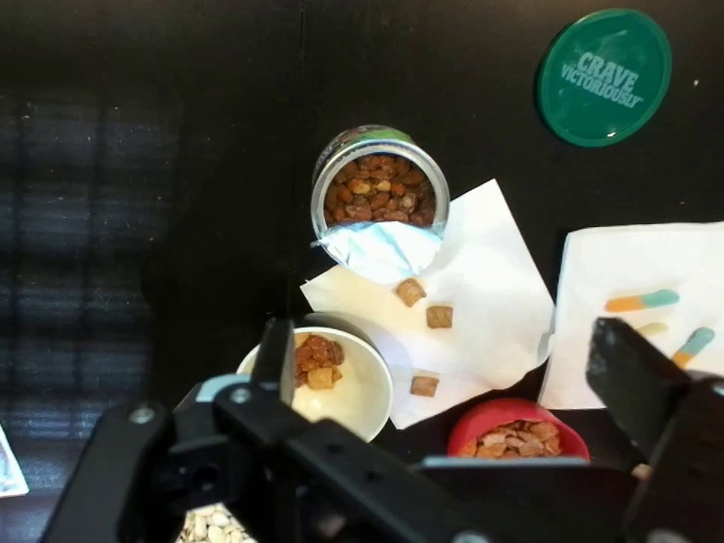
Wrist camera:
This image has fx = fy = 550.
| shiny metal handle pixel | No shiny metal handle in view |
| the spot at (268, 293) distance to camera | 17 inches |
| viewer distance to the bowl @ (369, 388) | 17 inches |
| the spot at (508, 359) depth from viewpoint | 18 inches |
